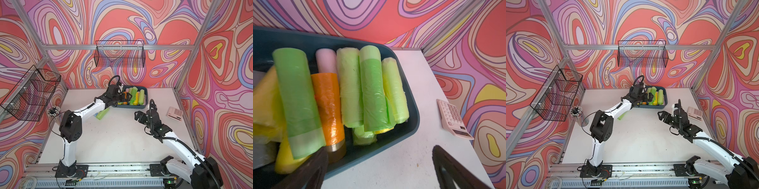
Please give the horizontal and the vertical move that line up the jaws with the yellow roll at column 259, row 111. Give it in mm. No need to be exact.

left: 151 millimetres; up: 8 millimetres

Would the gripper have to move left or right to meet the orange roll at column 328, row 105?

left

How far away does the orange roll at column 328, row 105 sit from the point where this was shot? Give it in mm. No need to be exact.

around 187 millimetres

